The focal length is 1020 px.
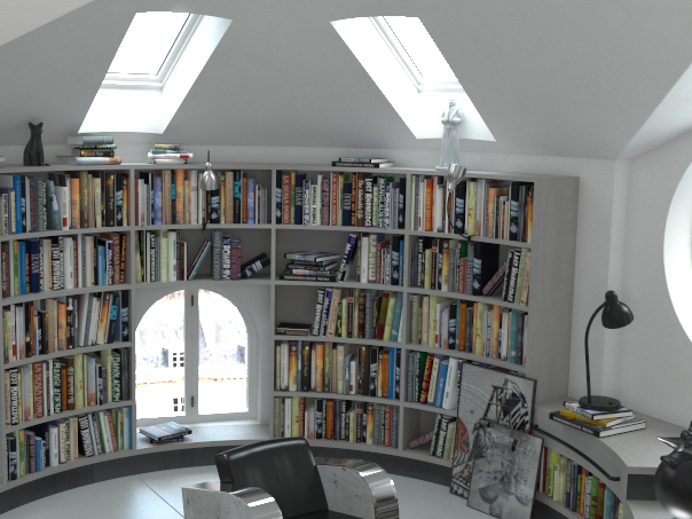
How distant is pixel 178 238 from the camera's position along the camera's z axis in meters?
6.72

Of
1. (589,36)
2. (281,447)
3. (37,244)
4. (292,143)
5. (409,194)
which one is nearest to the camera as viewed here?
(589,36)

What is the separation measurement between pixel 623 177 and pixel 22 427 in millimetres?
3878

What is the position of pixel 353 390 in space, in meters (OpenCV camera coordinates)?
(0.05, 0.89, 6.91)

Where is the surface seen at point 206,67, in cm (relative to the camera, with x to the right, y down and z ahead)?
(-84, -116, 613)

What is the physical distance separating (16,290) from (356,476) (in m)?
2.45

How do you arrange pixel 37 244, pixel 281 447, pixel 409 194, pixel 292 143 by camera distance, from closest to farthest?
pixel 281 447 < pixel 37 244 < pixel 409 194 < pixel 292 143

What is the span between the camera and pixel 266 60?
6.13m

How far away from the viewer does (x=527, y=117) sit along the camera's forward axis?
5.94 metres

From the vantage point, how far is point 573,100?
5.43 m

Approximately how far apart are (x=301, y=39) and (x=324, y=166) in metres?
1.03

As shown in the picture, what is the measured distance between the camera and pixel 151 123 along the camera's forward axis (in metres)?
6.69

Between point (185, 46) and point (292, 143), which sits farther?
point (292, 143)

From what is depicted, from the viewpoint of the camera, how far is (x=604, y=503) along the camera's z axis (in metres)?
5.51

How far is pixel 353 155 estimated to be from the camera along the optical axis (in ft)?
23.0

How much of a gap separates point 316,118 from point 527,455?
2537mm

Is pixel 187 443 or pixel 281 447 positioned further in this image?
pixel 187 443

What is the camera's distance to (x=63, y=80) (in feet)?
19.0

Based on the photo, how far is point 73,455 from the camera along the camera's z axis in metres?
6.47

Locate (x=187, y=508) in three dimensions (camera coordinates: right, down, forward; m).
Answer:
(-0.79, 1.24, 5.05)

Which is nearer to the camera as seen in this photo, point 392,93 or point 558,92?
point 558,92

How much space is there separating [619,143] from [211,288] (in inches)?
120

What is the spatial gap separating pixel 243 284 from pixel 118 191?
1.19 meters
